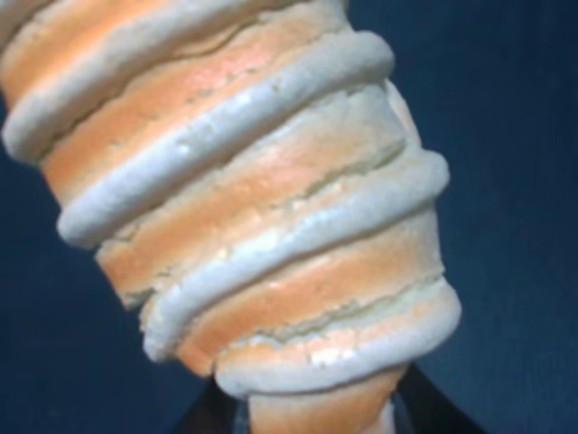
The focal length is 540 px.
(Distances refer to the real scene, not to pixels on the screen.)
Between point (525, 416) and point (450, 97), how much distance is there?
11.9 centimetres

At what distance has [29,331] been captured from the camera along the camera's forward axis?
0.189 metres

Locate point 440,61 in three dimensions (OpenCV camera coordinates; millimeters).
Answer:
(52, -54, 186)

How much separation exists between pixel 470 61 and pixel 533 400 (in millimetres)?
124

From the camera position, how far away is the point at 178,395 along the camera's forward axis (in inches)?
7.66

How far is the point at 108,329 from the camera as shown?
19.1 centimetres

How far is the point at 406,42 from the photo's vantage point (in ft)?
0.605

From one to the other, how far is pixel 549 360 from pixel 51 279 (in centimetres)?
17.9

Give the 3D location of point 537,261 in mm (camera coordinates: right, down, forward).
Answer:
(89, 14, 196)

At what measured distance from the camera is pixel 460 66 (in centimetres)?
18.6

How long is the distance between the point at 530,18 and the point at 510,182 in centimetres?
5.5

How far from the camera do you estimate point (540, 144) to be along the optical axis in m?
0.191

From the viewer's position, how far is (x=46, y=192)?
7.25 inches

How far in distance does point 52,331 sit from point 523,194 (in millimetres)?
170

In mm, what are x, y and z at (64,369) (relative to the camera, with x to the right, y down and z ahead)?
(-77, 51, 192)

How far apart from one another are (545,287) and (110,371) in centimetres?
15.7

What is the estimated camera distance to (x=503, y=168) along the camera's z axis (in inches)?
7.52

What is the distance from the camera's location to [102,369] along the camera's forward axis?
192 millimetres
